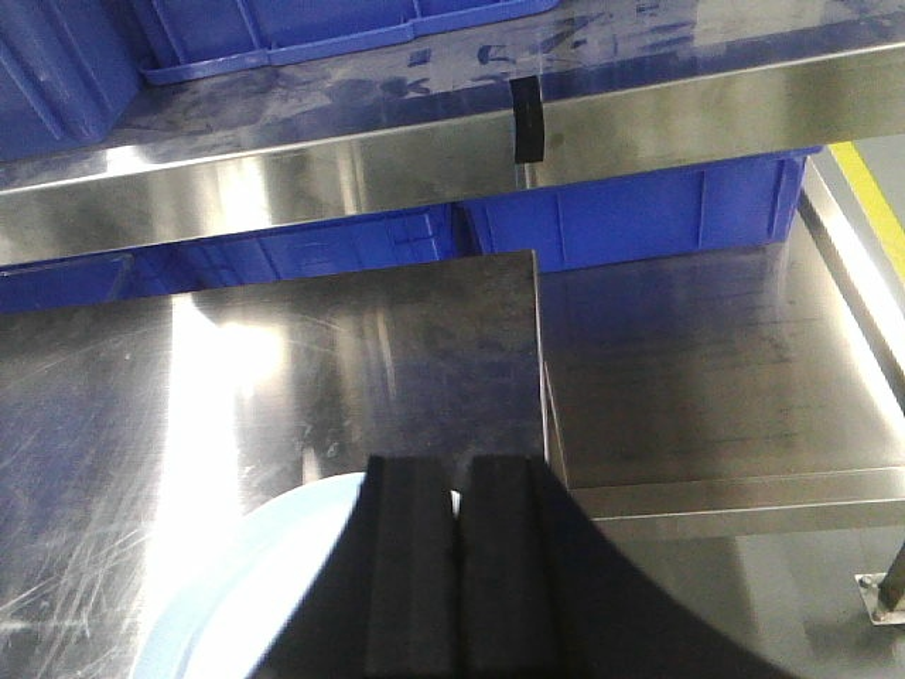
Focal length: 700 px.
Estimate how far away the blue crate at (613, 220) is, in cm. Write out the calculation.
True size ~ 45.7 cm
Opposite edges: (473, 240), (798, 194)
Size in pixels = sqrt((798 - 473)**2 + (240 - 194)**2) = 328 px
Distance = focal length * true size / size in pixels = 700 * 45.7 / 328 = 97.5 cm
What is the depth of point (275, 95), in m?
0.525
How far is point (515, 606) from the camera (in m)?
0.081
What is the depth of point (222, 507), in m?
0.384
